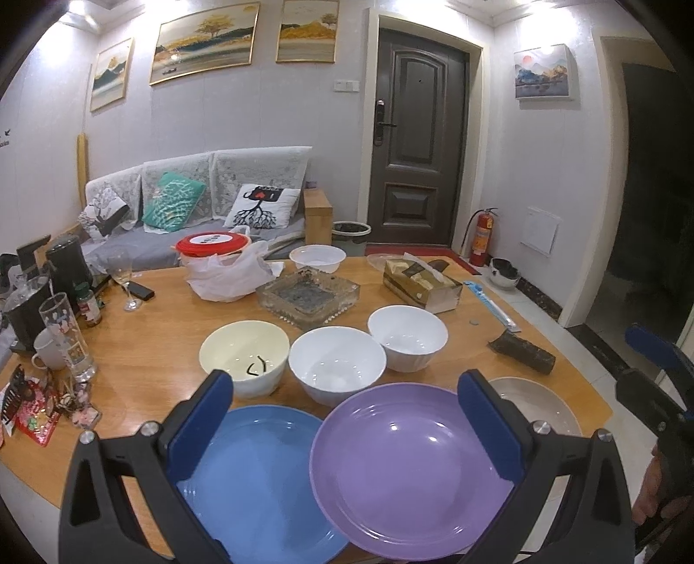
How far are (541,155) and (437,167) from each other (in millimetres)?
921

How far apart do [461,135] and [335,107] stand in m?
1.16

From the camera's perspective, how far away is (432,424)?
26.0 centimetres

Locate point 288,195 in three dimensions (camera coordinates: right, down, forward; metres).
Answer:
(-0.348, -0.588, 1.491)

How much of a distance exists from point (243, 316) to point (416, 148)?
2030mm

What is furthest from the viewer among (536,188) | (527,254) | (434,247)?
(434,247)

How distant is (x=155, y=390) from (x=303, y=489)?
0.843 feet

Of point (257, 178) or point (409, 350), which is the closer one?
point (409, 350)

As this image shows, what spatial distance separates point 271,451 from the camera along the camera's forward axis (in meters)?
0.25

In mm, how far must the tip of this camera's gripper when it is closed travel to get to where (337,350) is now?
238

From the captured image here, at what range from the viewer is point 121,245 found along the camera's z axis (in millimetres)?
1129

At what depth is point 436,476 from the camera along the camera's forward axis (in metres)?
0.21

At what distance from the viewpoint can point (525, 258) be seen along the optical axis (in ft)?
5.30

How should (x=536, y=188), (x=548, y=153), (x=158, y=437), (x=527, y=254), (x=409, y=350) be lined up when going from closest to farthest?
(x=158, y=437) < (x=409, y=350) < (x=548, y=153) < (x=536, y=188) < (x=527, y=254)

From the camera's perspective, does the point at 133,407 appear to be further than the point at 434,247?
No

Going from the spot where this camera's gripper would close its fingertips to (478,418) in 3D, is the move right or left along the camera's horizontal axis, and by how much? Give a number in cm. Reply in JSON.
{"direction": "right", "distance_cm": 5.2}

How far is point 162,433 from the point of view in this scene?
62 millimetres

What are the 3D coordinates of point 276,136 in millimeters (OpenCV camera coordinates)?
(-463, -1048, 1507)

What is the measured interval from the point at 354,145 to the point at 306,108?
1.402 ft

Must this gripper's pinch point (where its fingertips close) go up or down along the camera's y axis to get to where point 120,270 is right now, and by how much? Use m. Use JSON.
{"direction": "up", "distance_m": 0.086}

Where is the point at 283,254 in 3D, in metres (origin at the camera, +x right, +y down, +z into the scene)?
(-0.275, -0.174, 1.133)

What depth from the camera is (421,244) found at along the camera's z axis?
232.8 cm

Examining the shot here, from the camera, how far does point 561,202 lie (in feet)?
3.99

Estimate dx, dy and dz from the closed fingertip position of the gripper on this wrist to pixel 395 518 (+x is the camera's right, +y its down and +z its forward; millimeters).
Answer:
(43, 161, 37)

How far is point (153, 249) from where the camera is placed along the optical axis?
1.10 m

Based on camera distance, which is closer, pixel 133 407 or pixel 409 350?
pixel 133 407

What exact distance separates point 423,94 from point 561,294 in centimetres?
183.4
